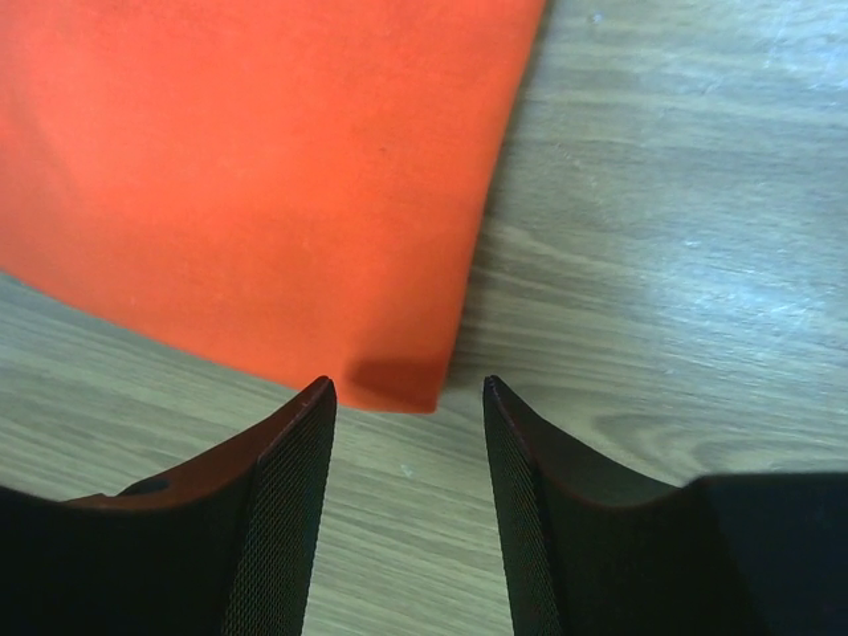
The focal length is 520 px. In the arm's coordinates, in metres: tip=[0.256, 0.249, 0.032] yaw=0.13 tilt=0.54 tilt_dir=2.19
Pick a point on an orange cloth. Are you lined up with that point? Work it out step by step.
Orange cloth: at (248, 182)
Going straight down, the gripper lands at: (423, 362)
Gap right in the picture ~ -0.051 m
Gap up in the picture ~ 0.055 m
Picture right, in the arm's axes = (cos(yaw), sin(yaw)) = (cos(0.13), sin(0.13)) = (0.992, 0.130)
Picture up, in the arm's axes = (-sin(yaw), cos(yaw)) = (-0.130, 0.992)
Move = gap right * picture right + gap up * picture up = -0.051 * (0.992, 0.130) + 0.055 * (-0.130, 0.992) = (-0.058, 0.048) m
New position = tip + move = (0.256, 0.249) + (-0.058, 0.048) = (0.198, 0.297) m
Length of the move = sqrt((-0.058)**2 + 0.048**2) = 0.075 m
Lined up (within 0.02 m)? 0.075 >= 0.02, so no
